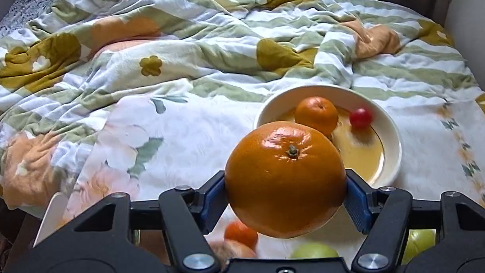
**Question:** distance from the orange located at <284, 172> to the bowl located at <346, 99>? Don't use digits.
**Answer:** thirty-four centimetres

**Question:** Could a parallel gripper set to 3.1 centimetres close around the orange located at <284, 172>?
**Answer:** no

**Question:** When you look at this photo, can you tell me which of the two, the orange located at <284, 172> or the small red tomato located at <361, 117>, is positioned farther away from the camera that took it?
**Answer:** the small red tomato

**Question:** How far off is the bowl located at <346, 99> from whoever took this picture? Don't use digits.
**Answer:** forty-four centimetres

